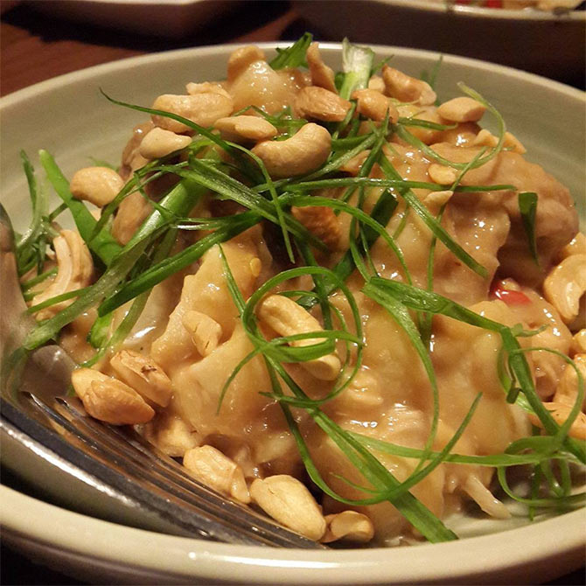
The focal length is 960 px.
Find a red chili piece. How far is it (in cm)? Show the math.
Position in the image: (508, 295)
Edge pixels: (491, 288), (529, 303)
Apparent size = √((529 - 491)² + (303 - 288)²) = 41 px
Actual size ≈ 1.2 cm
Distance = focal length × actual size / apparent size = 960 × 1.2 / 41 = 28.1 cm
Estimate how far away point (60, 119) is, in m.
0.336
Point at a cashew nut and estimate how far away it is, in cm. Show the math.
Position in the image: (66, 272)
Edge pixels: (47, 318), (80, 236)
Apparent size = √((80 - 47)² + (318 - 236)²) = 88 px
Actual size ≈ 2.5 cm
Distance = focal length × actual size / apparent size = 960 × 2.5 / 88 = 27.3 cm
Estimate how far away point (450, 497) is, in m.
0.240
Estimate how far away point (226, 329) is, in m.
0.244
